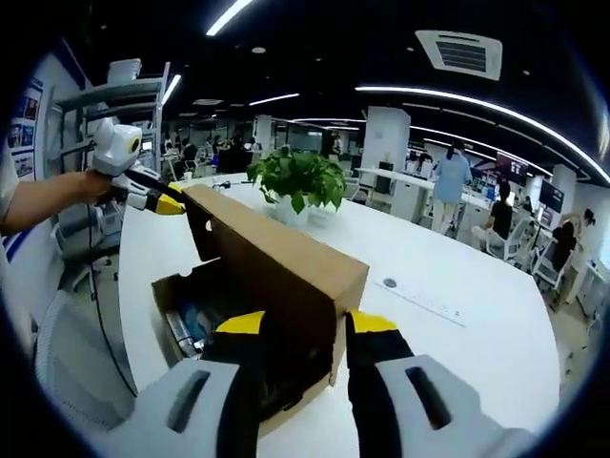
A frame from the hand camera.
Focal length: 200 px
Operator: Is distance camera to the potted green plant at [300, 179] smaller than 40 centimeters? Answer in JSON.
Robot: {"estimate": false}
Operator: distance camera the point at [249, 110]
Measure in centimetres. Answer in JSON.
Robot: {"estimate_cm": 566}
Operator: So how far away from us is the box at [177, 286] in this picture? Measure in centimetres. Answer in JSON.
Robot: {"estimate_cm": 30}
Operator: Quick one: depth of the point at [453, 107]? Measure in centimetres. Answer in JSON.
Robot: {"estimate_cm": 310}
Operator: closer to camera: the point at [419, 206] or the small round disc at [389, 283]? Answer in JSON.
Robot: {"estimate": "small round disc at [389, 283]"}
